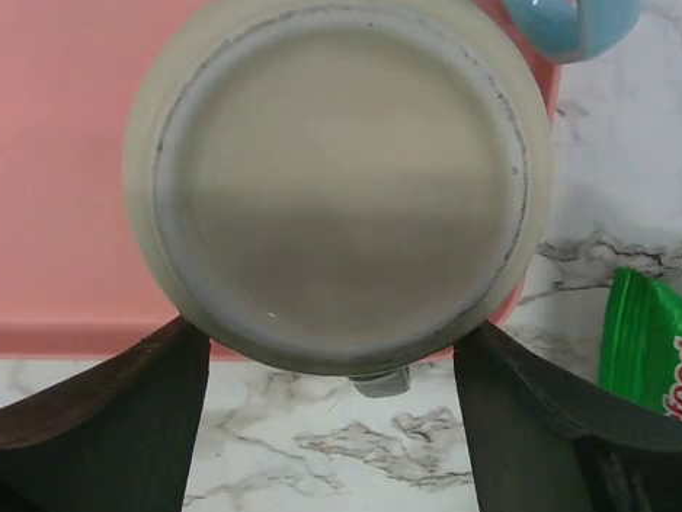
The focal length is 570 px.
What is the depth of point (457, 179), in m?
0.11
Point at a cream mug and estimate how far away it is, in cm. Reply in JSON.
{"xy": [343, 170], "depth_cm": 10.5}
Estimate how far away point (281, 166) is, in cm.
10.3
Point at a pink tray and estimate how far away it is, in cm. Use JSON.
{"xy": [13, 112], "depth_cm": 17.7}
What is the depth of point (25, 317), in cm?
20.5
